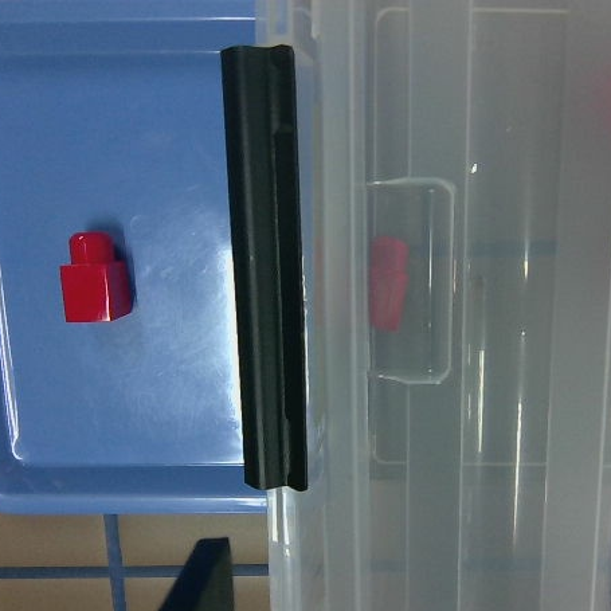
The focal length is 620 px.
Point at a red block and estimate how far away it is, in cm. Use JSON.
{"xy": [96, 288], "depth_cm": 39.6}
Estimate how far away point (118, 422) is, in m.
0.445
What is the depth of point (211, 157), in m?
0.410
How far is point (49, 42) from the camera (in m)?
0.387
